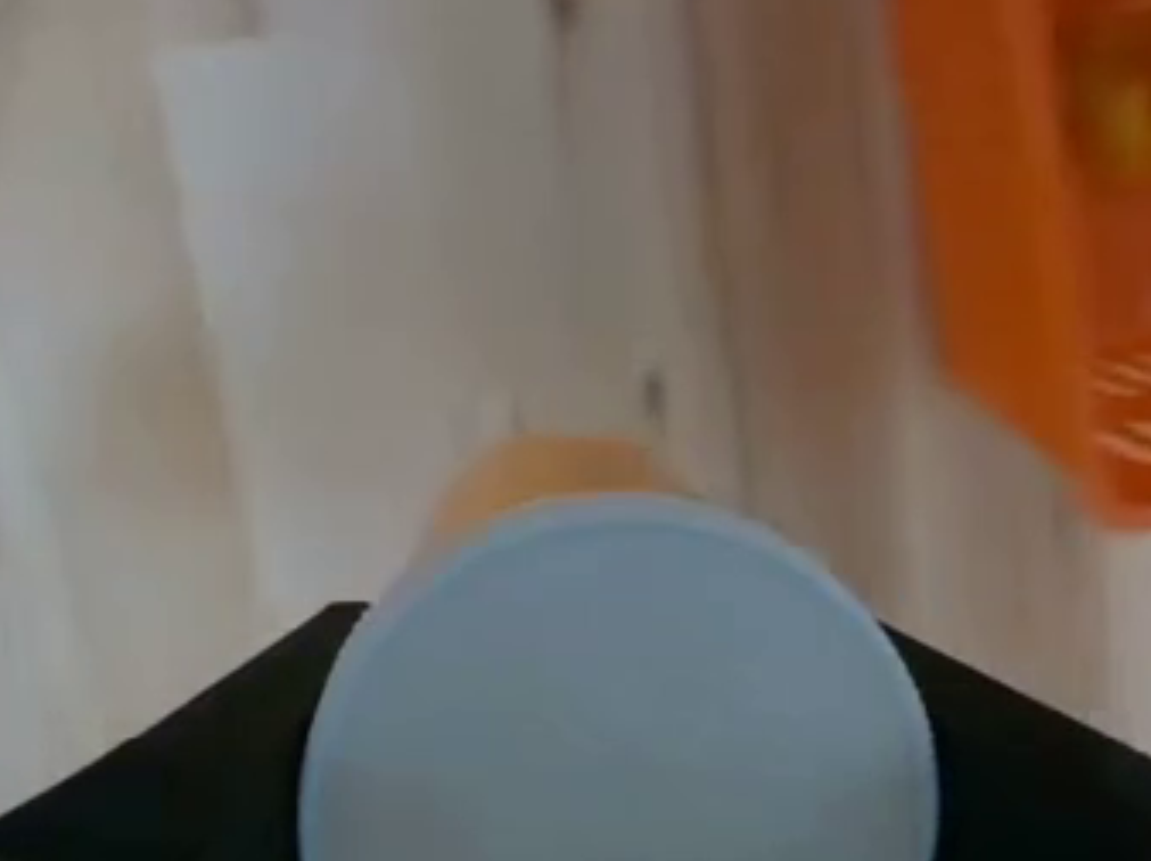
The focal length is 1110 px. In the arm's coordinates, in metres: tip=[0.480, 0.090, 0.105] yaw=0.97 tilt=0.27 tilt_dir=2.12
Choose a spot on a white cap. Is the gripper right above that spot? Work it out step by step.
White cap: at (616, 777)
Where the gripper would land: (599, 656)
Gap right in the picture ~ -0.006 m
Gap up in the picture ~ 0.001 m
Picture right, in the arm's axes = (cos(yaw), sin(yaw)) = (cos(0.97), sin(0.97)) = (0.565, 0.825)
Picture up, in the arm's axes = (-sin(yaw), cos(yaw)) = (-0.825, 0.565)
Move = gap right * picture right + gap up * picture up = -0.006 * (0.565, 0.825) + 0.001 * (-0.825, 0.565) = (-0.004, -0.004) m
New position = tip + move = (0.480, 0.090) + (-0.004, -0.004) = (0.476, 0.086) m
Length of the move = sqrt((-0.004)**2 + (-0.004)**2) = 0.006 m
Lined up (within 0.02 m)? 0.006 < 0.02, so yes
